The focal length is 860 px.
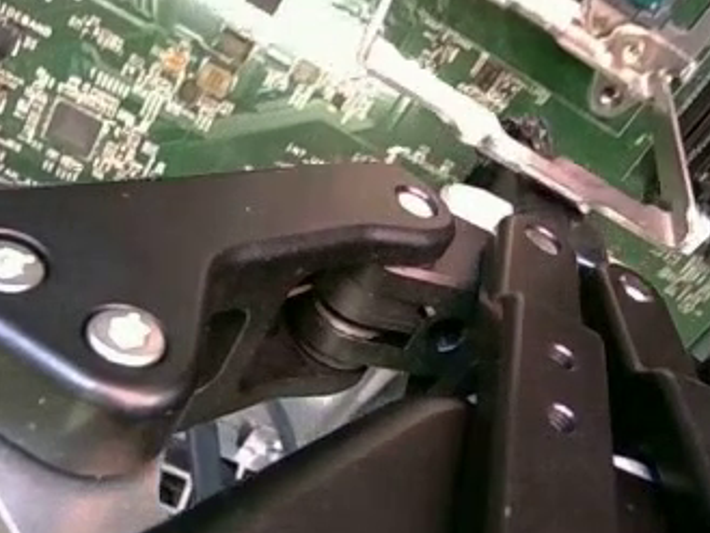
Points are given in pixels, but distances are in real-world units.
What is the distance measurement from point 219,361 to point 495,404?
3.5 cm

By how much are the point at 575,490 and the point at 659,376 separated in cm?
3.3

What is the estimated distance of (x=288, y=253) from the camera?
98mm

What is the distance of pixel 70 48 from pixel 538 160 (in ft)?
0.363

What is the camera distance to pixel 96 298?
0.078 m

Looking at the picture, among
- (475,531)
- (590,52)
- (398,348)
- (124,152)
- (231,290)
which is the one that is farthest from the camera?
(124,152)

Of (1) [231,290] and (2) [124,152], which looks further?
(2) [124,152]

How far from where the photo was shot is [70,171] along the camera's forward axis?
0.218 m

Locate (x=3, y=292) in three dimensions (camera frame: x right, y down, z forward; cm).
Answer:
(-2.8, 0.2, 7.4)

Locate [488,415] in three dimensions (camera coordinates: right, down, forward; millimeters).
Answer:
(13, 15, 84)

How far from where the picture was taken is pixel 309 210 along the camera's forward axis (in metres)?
0.105

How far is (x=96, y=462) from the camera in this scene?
75 mm

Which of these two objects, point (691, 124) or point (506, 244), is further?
point (691, 124)

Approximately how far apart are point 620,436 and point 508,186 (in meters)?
0.061

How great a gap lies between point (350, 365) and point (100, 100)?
11.8cm

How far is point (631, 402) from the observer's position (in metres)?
0.105

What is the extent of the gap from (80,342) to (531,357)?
0.045 m

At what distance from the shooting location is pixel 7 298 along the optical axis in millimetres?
74

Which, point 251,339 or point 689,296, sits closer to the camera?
point 251,339

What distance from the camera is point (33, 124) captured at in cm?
21.2

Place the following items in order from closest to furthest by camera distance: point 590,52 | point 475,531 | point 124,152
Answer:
point 475,531 → point 590,52 → point 124,152

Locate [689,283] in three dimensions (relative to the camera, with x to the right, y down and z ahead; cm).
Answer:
(8.7, 0.5, 21.5)

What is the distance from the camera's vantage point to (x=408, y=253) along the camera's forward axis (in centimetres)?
11.6
